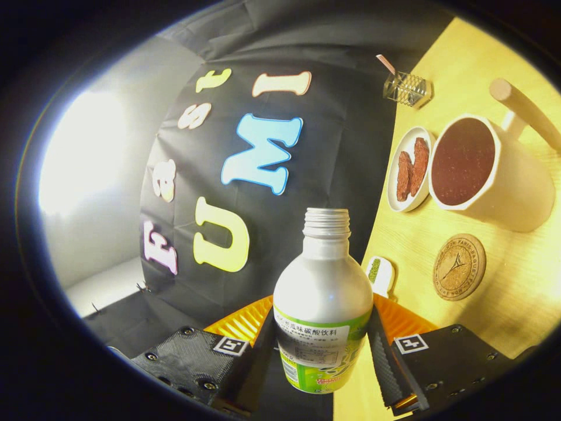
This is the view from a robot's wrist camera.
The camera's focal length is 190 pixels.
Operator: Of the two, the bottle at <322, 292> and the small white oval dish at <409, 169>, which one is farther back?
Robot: the small white oval dish
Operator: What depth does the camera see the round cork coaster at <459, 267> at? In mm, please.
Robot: 128 mm
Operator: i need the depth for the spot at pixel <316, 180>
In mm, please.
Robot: 629 mm
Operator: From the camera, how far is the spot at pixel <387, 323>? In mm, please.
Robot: 77 mm
